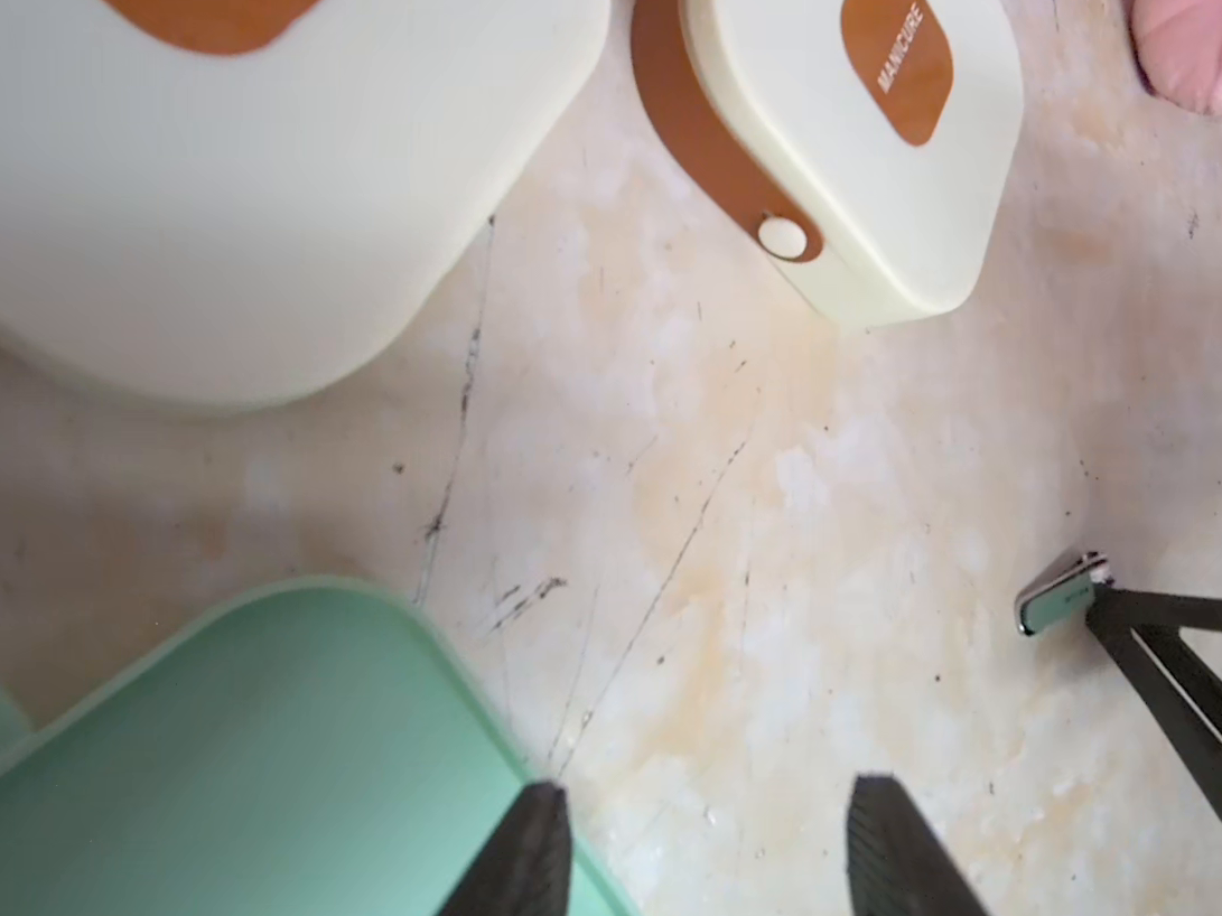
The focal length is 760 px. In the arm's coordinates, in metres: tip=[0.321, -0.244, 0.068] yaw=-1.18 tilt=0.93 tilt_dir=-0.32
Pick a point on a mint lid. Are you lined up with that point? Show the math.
Mint lid: at (142, 833)
Where the gripper would land if lowered vertically: (509, 738)
Gap right in the picture ≈ -0.053 m
Gap up in the picture ≈ -0.002 m
Picture right, in the arm's axes = (cos(yaw), sin(yaw)) = (cos(-1.18), sin(-1.18)) = (0.381, -0.925)
Picture up, in the arm's axes = (-sin(yaw), cos(yaw)) = (0.925, 0.381)
Move = gap right × picture right + gap up × picture up = -0.053 × (0.381, -0.925) + (-0.002) × (0.925, 0.381) = (-0.022, 0.048) m
New position = tip + move = (0.321, -0.244) + (-0.022, 0.048) = (0.299, -0.196) m
Length of the move = √((-0.022)² + 0.048²) = 0.053 m
Lined up (within 0.02 m)? 0.053 ≥ 0.02, so no
